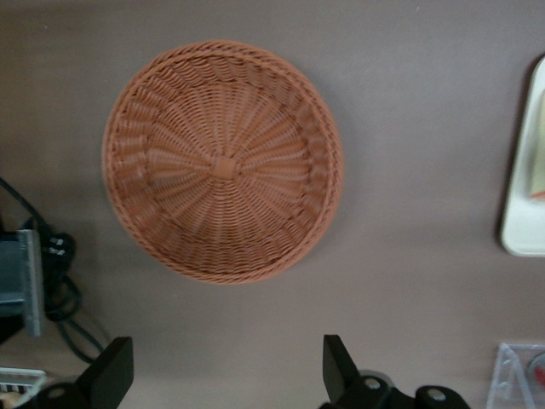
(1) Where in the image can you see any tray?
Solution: <521, 230>
